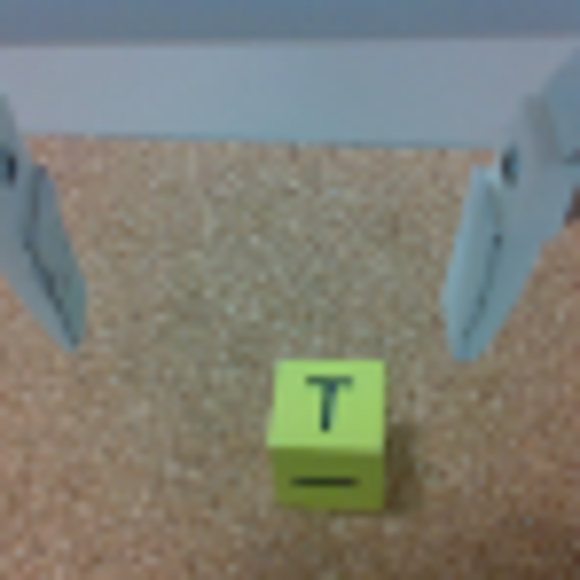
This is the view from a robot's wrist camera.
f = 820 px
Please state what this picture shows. The picture shows a yellow-green cube marked with dark characters resting on a speckled brown surface between the two fingers of a gripper.
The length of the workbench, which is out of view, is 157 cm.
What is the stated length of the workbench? 157 cm.
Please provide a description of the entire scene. A yellow-green cube rests on a speckled brown surface, with a dark letter T on its top face and a dark line on its front face. Two pale gripper fingers extend into view from the left and right sides. A pale band and a bluish area lie across the top of the image.
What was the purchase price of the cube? The photo cannot show its price.
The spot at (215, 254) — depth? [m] approximately 0.345 m
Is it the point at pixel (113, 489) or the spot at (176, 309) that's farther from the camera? the spot at (176, 309)
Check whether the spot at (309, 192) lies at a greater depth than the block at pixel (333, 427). yes
